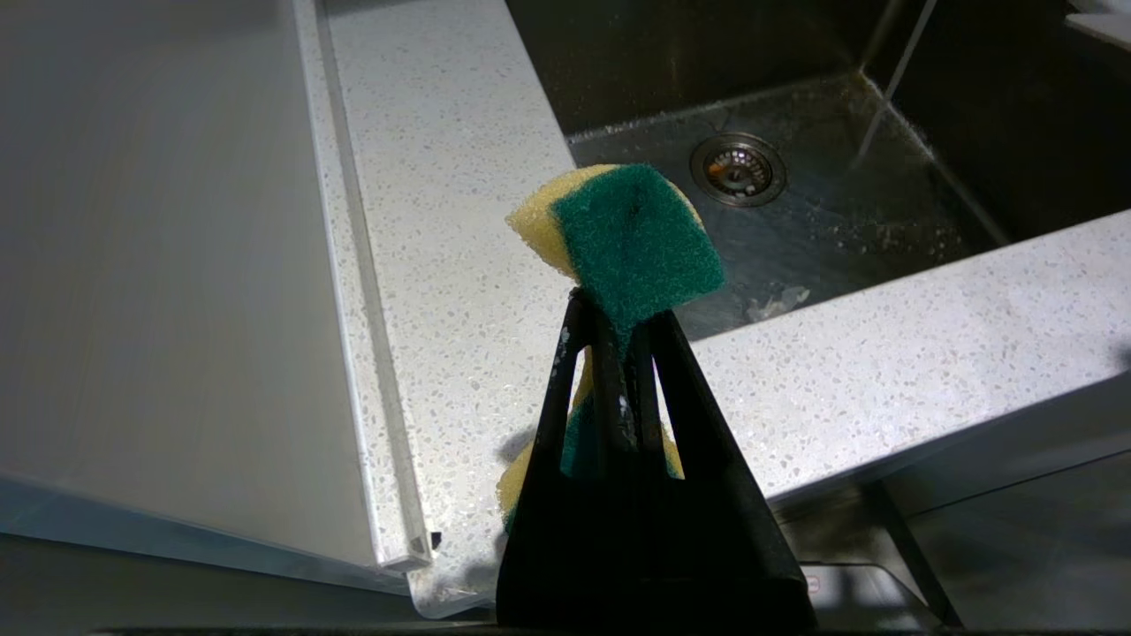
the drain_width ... 4.6 in
